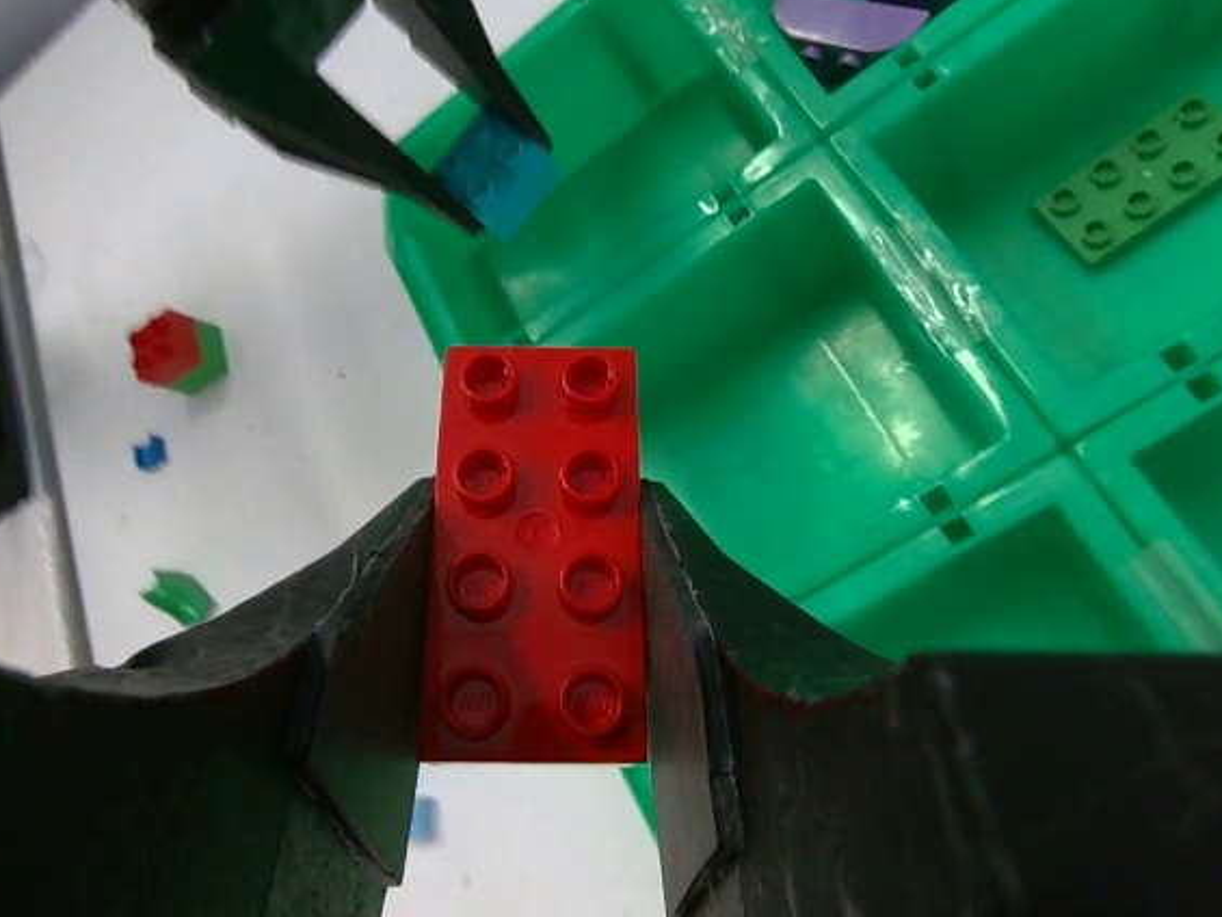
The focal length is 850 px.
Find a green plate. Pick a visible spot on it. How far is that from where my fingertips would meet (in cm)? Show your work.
Where the fingertips would meet: pixel (540, 499), depth: about 14.9 cm
Green plate: pixel (1138, 182), depth: about 29.3 cm
Ahead = object depth - fingertip depth = 29.3 - 14.9 = 14.4 cm
Right of the fingertips: about 20.3 cm
Down from the fingertips: about -9.2 cm
Total distance = sqrt(ahead^2 + right^2 + down^2) = sqrt(14.4^2 + 20.3^2 + (-9.2)^2) = 26.5 cm
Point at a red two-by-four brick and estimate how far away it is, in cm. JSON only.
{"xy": [537, 572], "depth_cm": 12.5}
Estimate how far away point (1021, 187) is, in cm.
31.8
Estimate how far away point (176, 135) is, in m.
0.562
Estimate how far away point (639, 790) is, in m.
0.285
